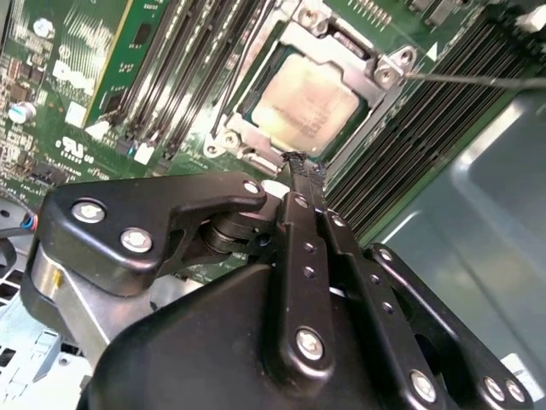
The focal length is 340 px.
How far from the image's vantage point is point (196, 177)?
104 millimetres

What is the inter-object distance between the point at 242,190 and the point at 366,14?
0.348 feet

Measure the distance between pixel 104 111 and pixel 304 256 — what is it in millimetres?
119

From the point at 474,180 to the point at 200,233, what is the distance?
0.15m

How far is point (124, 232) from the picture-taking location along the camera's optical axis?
0.07 metres

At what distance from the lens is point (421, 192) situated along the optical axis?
20.4cm

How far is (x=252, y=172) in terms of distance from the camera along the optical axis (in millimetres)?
196

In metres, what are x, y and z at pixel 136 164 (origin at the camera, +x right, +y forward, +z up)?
(-0.076, 0.191, 0.022)

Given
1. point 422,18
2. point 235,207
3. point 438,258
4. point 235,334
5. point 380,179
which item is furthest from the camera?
point 380,179

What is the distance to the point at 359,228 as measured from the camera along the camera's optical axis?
21.6 cm

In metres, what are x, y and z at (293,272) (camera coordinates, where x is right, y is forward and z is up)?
(0.005, 0.080, -0.016)

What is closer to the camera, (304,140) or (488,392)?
(488,392)

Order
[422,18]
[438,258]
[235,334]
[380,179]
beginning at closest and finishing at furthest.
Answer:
[235,334]
[422,18]
[438,258]
[380,179]

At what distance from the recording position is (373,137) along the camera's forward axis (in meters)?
0.18

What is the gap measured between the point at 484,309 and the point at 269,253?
101mm

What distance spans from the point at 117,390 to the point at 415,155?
0.18 meters

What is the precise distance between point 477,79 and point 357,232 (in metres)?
0.11

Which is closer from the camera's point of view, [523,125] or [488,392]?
[488,392]

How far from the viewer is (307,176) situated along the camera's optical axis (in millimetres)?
154

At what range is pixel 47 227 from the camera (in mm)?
67

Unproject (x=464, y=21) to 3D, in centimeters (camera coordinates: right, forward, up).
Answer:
(9.0, 15.5, 8.4)

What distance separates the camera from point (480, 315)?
0.462 feet

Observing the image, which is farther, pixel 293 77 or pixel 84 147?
pixel 84 147
